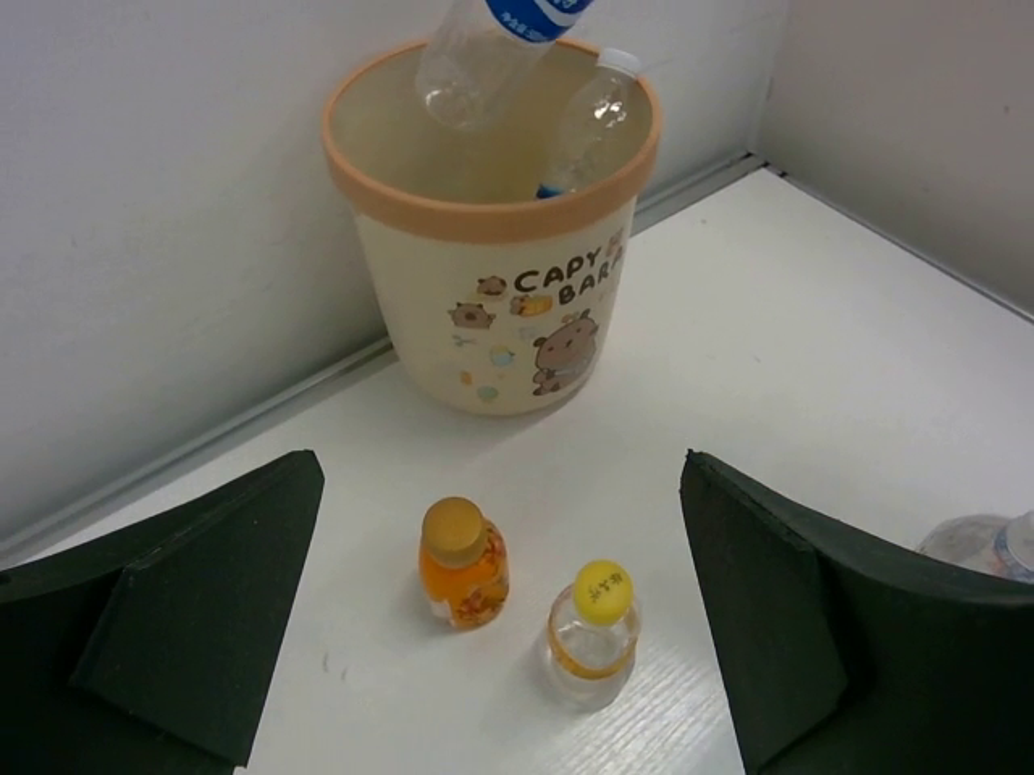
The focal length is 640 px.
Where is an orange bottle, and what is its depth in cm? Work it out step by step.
Position in the image: (464, 573)
Opposite edges: (421, 566), (506, 558)
Apparent size = sqrt((506 - 421)**2 + (566 - 558)**2) = 85 px
Actual size ~ 5.7 cm
Depth = focal length * actual size / apparent size = 640 * 5.7 / 85 = 42.9 cm
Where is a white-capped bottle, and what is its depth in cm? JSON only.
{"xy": [593, 113], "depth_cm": 48.1}
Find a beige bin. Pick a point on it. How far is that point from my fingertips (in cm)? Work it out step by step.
Where the fingertips would meet: at (494, 467), depth ~ 14.9 cm
Beige bin: at (493, 278), depth ~ 42.6 cm
Ahead = object depth - fingertip depth = 42.6 - 14.9 = 27.7 cm
Right of the fingertips ~ -1.3 cm
Down from the fingertips ~ -9.2 cm
Total distance = sqrt(ahead**2 + right**2 + down**2) = sqrt(27.7**2 + (-1.3)**2 + (-9.2)**2) = 29.2 cm
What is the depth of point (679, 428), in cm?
57.9
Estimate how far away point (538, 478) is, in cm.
54.7
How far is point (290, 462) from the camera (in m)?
0.14
